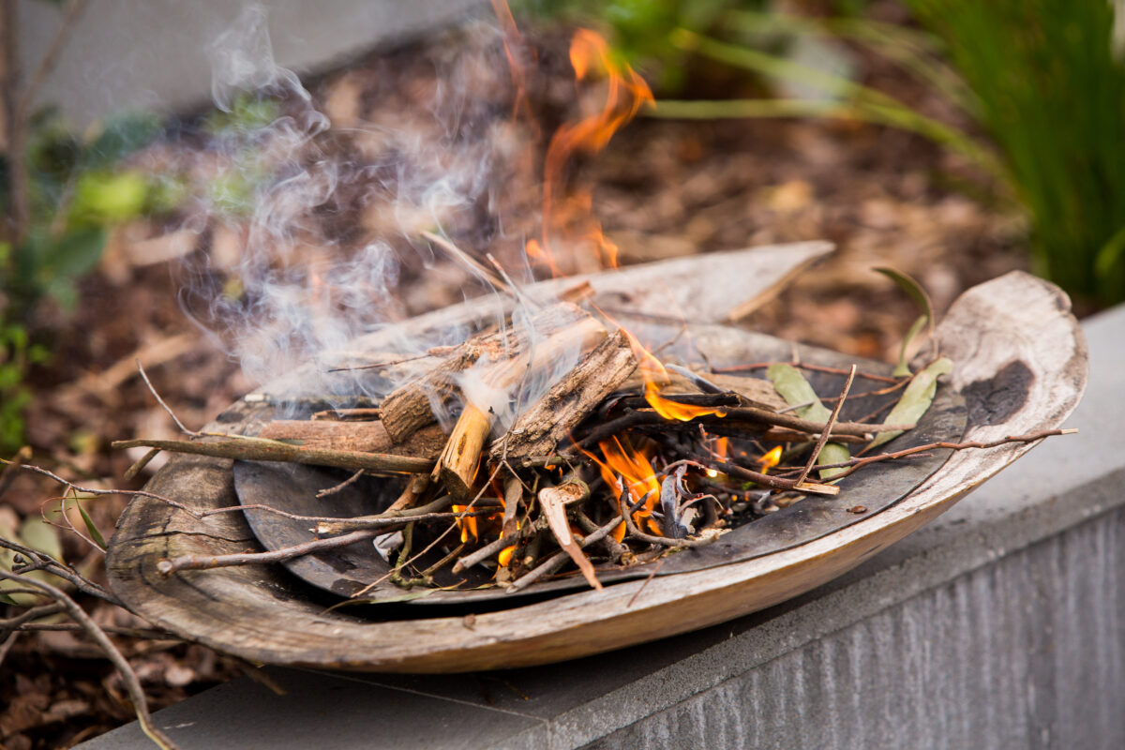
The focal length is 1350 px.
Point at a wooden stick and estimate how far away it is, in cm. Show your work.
Pixel: (282, 453)
Edges: (113, 442), (431, 464)
Size in the image = sqrt((431 - 113)^2 + (464 - 442)^2) = 319 px
True size: about 19.1 cm
Depth = focal length * true size / size in the image = 1350 * 19.1 / 319 = 80.8 cm
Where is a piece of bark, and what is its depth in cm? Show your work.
Pixel: (460, 360)
Edges: (383, 421), (568, 304)
Size in the image = sqrt((568 - 383)^2 + (421 - 304)^2) = 219 px
True size: about 13.5 cm
Depth = focal length * true size / size in the image = 1350 * 13.5 / 219 = 83.2 cm
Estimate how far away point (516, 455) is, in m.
0.790
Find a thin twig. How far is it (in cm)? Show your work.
Pixel: (949, 445)
Edges: (827, 468), (1076, 429)
Size in the image = sqrt((1076 - 827)^2 + (468 - 429)^2) = 252 px
True size: about 15.0 cm
Depth = focal length * true size / size in the image = 1350 * 15.0 / 252 = 80.4 cm
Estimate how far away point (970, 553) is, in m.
0.897
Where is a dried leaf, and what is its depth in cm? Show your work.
Pixel: (808, 411)
Edges: (780, 365), (843, 470)
Size in the image = sqrt((843 - 780)^2 + (470 - 365)^2) = 122 px
True size: about 8.1 cm
Depth = focal length * true size / size in the image = 1350 * 8.1 / 122 = 89.6 cm
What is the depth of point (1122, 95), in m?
1.230
